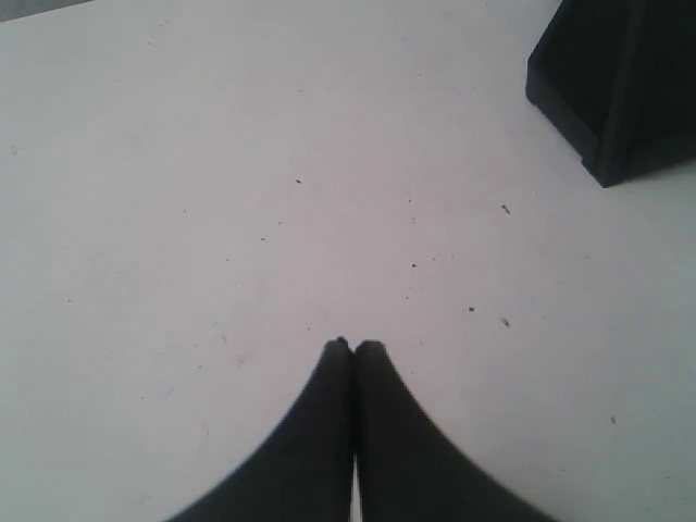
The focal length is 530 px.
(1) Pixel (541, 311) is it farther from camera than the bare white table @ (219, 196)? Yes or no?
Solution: no
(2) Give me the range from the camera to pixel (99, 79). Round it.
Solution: The camera is 49cm from pixel (99, 79).
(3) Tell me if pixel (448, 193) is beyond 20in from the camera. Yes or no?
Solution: no
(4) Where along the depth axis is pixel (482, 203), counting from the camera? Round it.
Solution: Approximately 33cm.
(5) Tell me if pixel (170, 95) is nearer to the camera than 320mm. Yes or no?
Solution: no
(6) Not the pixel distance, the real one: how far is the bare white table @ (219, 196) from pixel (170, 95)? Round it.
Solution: Straight line: 15cm.
